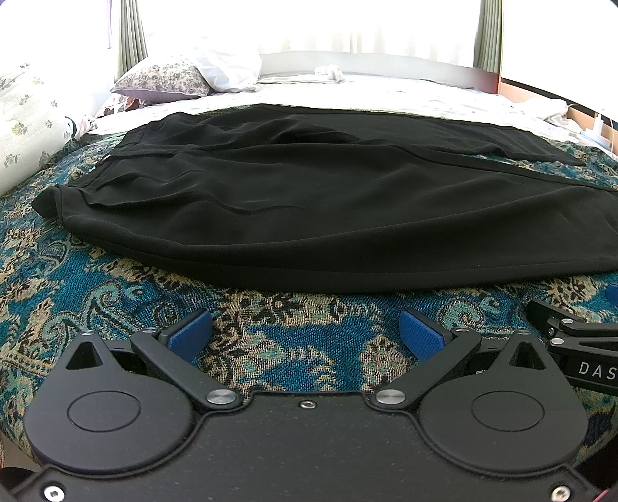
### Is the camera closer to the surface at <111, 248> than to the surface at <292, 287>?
no

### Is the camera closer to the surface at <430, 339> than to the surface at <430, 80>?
yes

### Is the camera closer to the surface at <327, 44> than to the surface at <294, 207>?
no

